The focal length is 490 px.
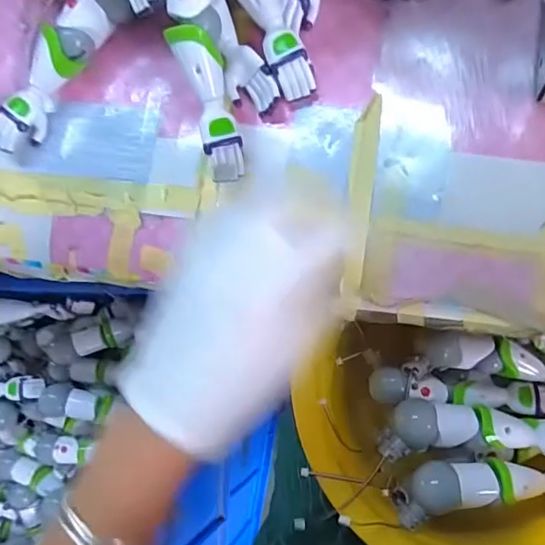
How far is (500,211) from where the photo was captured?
31.2cm

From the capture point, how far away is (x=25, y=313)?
2.022ft

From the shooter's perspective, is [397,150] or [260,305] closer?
[260,305]

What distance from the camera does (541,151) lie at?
0.997 feet

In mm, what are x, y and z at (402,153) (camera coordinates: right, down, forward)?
(89, -79, 333)

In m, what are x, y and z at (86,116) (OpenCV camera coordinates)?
(-0.137, -0.115, 0.400)

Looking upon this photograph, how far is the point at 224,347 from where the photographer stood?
226mm

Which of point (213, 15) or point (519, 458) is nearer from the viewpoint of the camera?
point (213, 15)

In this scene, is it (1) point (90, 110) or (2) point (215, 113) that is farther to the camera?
(1) point (90, 110)

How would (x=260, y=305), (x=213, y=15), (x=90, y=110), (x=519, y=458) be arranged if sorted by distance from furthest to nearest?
(x=90, y=110), (x=519, y=458), (x=213, y=15), (x=260, y=305)

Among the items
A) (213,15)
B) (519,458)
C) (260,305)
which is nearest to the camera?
(260,305)

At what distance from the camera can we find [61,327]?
623mm

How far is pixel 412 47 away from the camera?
1.136ft

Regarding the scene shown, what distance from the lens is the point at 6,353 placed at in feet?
2.071

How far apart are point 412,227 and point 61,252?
0.259 meters

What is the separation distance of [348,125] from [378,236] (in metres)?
0.081

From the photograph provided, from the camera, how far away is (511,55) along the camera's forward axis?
325 mm

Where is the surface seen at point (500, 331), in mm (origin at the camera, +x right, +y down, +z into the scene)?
(148, 38, 304)

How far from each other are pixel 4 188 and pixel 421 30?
32.7 centimetres

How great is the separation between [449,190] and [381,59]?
0.105 m

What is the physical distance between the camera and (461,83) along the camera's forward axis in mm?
333

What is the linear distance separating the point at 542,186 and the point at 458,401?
16.8 centimetres

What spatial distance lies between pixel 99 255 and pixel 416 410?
0.261 metres
